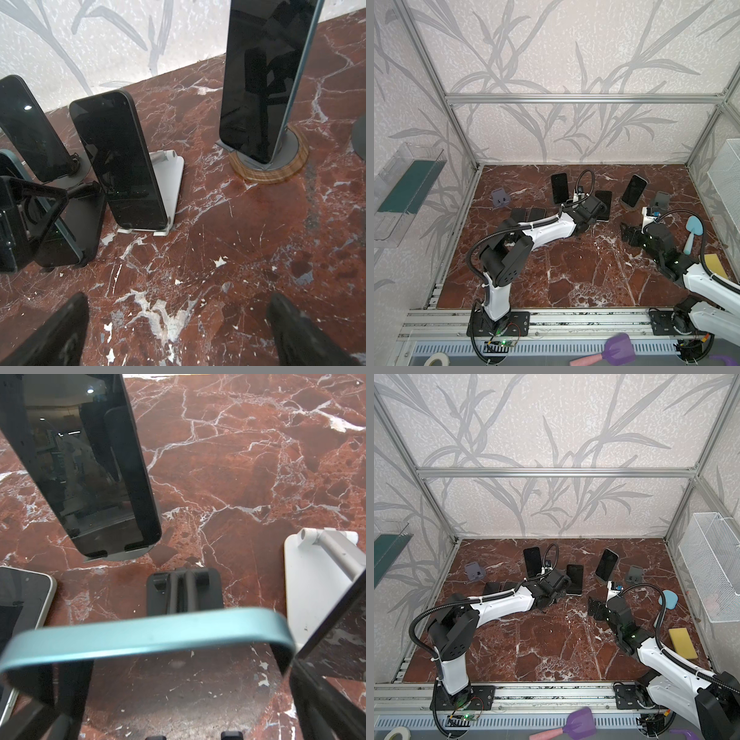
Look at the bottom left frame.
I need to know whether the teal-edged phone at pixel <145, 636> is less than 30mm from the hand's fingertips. Nope.
